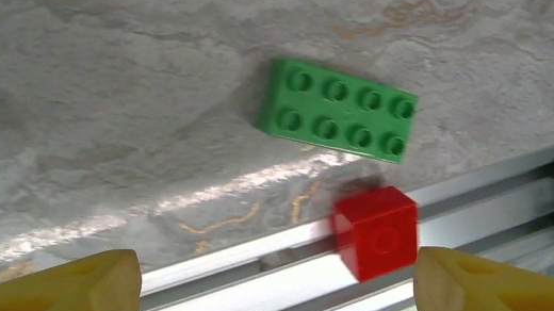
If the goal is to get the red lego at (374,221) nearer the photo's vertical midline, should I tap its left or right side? Right
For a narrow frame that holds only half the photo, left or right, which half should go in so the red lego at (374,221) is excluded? Left
